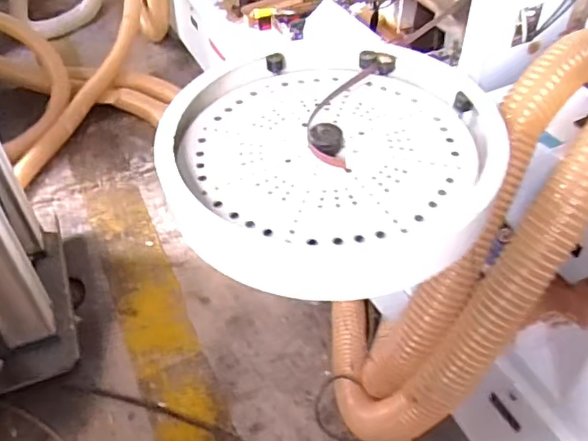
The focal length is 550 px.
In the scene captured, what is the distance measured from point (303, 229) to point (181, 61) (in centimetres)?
210.0

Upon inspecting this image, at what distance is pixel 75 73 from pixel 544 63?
2.039 meters

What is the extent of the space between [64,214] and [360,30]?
1278 mm

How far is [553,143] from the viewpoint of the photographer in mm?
1097

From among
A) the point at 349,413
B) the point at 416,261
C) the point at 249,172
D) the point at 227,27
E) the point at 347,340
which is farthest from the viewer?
the point at 227,27

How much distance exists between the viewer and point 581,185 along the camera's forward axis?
0.956 meters

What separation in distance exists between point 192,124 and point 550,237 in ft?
2.341

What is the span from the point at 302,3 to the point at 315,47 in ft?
0.880

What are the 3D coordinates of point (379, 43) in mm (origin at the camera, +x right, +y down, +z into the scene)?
(250, -520, 1607)

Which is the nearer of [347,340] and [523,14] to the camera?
[523,14]

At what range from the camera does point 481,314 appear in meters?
1.062

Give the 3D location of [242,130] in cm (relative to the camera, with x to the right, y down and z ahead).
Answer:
(-10.3, -18.2, 111.0)

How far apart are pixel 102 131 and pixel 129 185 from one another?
32.6 cm

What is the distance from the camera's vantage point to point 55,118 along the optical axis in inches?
91.98

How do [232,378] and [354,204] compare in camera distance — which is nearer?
[354,204]

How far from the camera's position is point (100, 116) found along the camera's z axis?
95.68 inches

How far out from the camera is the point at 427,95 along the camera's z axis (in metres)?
1.123

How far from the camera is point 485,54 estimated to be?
125.2 cm

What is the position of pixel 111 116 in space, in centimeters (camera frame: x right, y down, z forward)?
(-80.9, -46.0, 244.8)

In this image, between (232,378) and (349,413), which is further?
(232,378)

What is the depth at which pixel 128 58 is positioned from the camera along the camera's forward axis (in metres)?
2.597

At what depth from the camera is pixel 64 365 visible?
1602 mm

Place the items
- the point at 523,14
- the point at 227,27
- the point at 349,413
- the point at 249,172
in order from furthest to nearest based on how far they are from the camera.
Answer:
the point at 227,27 > the point at 349,413 > the point at 523,14 > the point at 249,172
